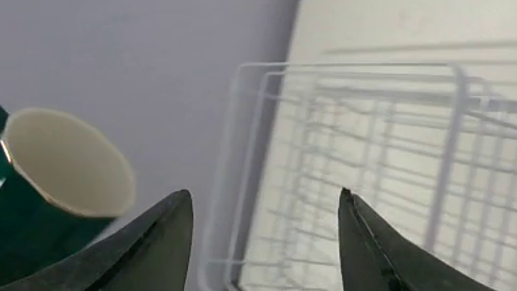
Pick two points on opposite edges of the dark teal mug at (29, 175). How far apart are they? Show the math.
Physical size ≈ 9.6 cm
Opposite edges: (3, 276), (47, 109)
Size in the image = √((47 - 3)² + (276 - 109)²) = 173 px
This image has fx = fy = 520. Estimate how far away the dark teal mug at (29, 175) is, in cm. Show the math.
Depth = focal length · physical size / size in the image = 520 · 9.6 / 173 = 28.9 cm
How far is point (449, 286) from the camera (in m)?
0.080
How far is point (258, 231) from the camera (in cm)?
83.1
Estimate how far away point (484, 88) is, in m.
0.476
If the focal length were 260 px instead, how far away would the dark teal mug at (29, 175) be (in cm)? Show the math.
Depth = focal length · physical size / size in the image = 260 · 9.6 / 173 = 14.4 cm
